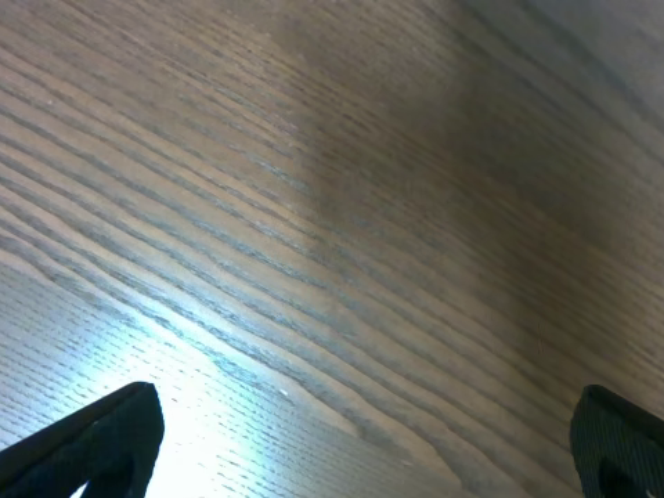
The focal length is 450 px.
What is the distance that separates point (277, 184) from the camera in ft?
0.686

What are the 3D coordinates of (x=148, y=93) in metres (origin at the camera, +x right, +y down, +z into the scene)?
(-0.080, -0.069, 0.203)

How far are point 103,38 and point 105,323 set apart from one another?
0.125 m

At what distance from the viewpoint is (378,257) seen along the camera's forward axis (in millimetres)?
214

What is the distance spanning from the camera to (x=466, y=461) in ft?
0.731

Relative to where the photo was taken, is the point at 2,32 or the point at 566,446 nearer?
the point at 2,32

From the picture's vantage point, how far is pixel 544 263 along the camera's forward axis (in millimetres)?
220

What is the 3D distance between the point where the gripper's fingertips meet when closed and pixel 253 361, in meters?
0.126

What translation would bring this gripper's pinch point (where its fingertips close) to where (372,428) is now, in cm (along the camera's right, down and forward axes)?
(1.4, 5.4, 12.4)

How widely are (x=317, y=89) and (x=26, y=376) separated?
0.183m

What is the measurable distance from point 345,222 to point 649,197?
16.0 centimetres

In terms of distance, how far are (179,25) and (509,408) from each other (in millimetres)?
241

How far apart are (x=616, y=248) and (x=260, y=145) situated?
0.611 ft

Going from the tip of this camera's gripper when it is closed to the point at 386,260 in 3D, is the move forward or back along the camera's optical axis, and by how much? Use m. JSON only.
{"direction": "forward", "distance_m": 0.119}

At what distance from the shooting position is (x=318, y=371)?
21.5cm

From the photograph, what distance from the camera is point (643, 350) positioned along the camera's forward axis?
0.743 ft

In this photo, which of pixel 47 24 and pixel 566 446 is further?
pixel 566 446

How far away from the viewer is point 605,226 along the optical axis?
0.221 m

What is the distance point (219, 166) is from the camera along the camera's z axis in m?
0.207

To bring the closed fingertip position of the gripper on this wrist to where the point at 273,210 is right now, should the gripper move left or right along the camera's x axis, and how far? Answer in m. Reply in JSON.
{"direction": "left", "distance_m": 0.032}

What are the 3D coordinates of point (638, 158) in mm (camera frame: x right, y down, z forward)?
(159, -47, 220)

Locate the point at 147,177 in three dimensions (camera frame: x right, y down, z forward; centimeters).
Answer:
(-8.2, -3.2, 20.5)

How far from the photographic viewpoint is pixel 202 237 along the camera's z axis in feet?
0.683

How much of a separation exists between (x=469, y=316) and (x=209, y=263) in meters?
0.127

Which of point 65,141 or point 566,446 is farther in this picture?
point 566,446
